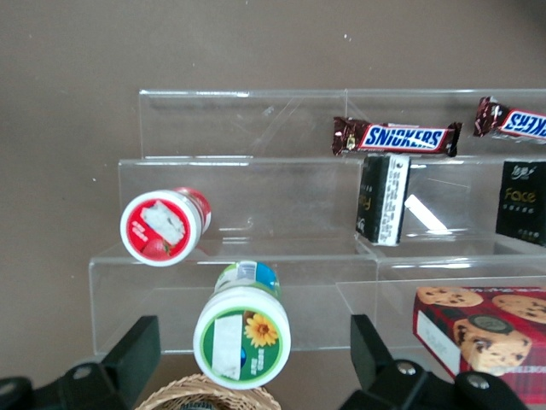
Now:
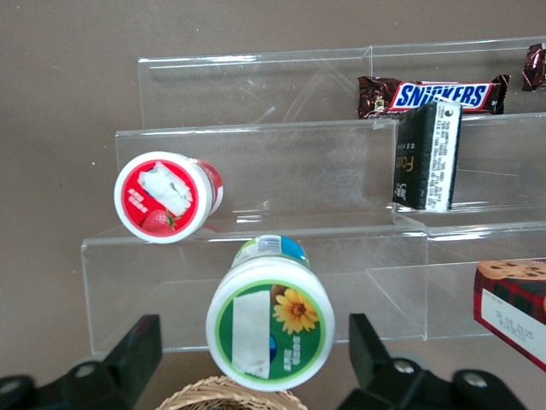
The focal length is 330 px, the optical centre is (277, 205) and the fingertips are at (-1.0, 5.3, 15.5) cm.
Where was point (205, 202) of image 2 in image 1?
[195, 232]
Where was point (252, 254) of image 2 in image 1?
[231, 281]
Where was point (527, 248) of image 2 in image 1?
[462, 274]
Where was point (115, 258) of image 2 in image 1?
[118, 274]
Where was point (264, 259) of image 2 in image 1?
[239, 288]
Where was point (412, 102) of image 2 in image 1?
[379, 141]
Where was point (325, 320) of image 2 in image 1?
[283, 338]
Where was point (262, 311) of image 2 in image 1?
[236, 330]
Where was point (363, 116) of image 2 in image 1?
[336, 151]
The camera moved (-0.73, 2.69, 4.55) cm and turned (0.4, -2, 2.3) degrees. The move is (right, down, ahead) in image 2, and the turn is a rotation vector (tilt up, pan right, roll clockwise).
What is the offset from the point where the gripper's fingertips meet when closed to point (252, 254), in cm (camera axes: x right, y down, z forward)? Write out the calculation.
Same point in image 1: (231, 281)
Lens distortion: small
Corrected for the turn = (231, 281) rotated by (-0.4, 2, -2.3) degrees = (246, 285)
Parallax in y = 285 - 254 = 31 px
Pixels from centre = 285 - 205 = 80 px
Depth = (focal length * move down - pixels from centre * move ahead) / parallax = (330 * 2.69 - 80 * 4.55) / 31 = (887.7 - 364) / 31 = 523.7 / 31 = 16.9 cm
Right of the camera = (x - centre x) * depth / focal length = (252 - 277) * 16.9 / 330 = -1.3 cm
Down from the camera = (y - centre y) * depth / focal length = (254 - 205) * 16.9 / 330 = 2.5 cm
From the fingertips = (right, down, depth) - fingertips = (-1.3, 2.5, 16.9) - (-1.0, 5.3, 15.5) = (-0.3, -2.8, 1.4) cm
Between the fingers? no
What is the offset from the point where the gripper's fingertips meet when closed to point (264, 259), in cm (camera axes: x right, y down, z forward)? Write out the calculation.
Same point in image 1: (239, 288)
Lens distortion: small
Corrected for the turn = (239, 288) rotated by (-0.4, 2, -2.3) degrees = (254, 291)
Parallax in y = 291 - 259 = 32 px
Pixels from centre = 291 - 205 = 86 px
Depth = (focal length * move down - pixels from centre * move ahead) / parallax = (330 * 2.69 - 86 * 4.55) / 32 = (887.7 - 391.3) / 32 = 496.4 / 32 = 15.5 cm
Right of the camera = (x - centre x) * depth / focal length = (264 - 277) * 15.5 / 330 = -0.6 cm
Down from the camera = (y - centre y) * depth / focal length = (259 - 205) * 15.5 / 330 = 2.5 cm
From the fingertips = (right, down, depth) - fingertips = (-0.6, 2.5, 15.5) - (-1.0, 5.3, 15.5) = (0.4, -2.8, 0.0) cm
Between the fingers? no
